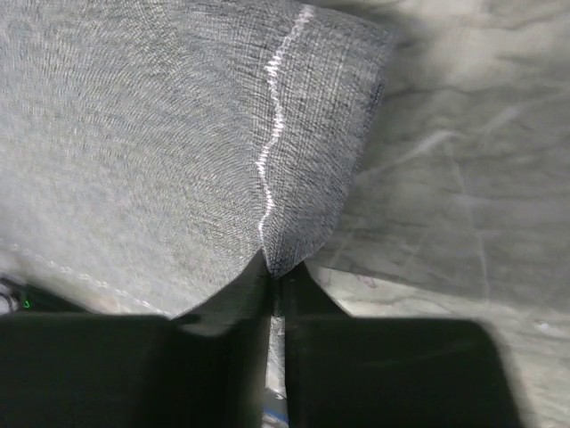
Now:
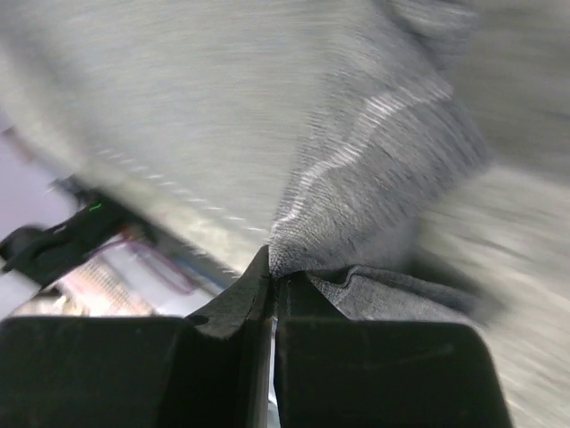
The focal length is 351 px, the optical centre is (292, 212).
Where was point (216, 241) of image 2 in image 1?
hidden
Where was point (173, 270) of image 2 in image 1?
hidden
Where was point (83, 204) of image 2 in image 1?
[15, 305]
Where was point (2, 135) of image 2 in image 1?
out of view
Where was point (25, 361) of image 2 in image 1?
on the gripper
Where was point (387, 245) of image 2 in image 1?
hidden
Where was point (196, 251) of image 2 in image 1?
hidden
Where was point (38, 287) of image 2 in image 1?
out of view
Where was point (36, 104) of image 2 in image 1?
out of view
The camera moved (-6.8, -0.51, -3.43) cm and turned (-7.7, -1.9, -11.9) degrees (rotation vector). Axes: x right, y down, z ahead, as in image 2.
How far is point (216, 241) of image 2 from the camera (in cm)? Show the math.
In image 1: hidden, so can't triangulate
Estimated depth ≈ 38.5 cm
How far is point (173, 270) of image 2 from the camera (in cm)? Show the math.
In image 1: hidden, so can't triangulate
Estimated depth ≈ 56.2 cm
